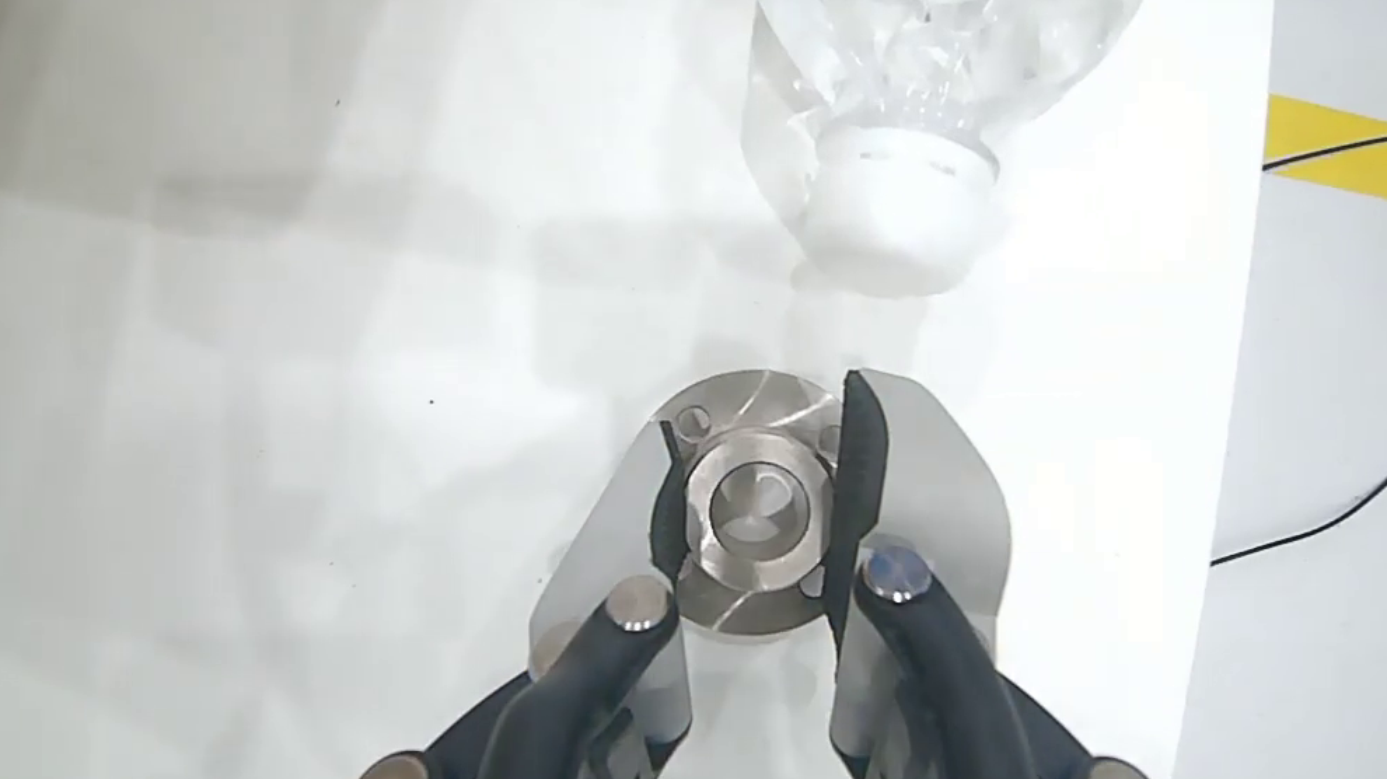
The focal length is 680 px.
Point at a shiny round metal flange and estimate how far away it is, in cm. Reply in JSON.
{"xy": [757, 439], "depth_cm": 12.4}
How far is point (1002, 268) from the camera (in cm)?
15.7
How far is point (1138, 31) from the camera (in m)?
0.158
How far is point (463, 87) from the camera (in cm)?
15.0
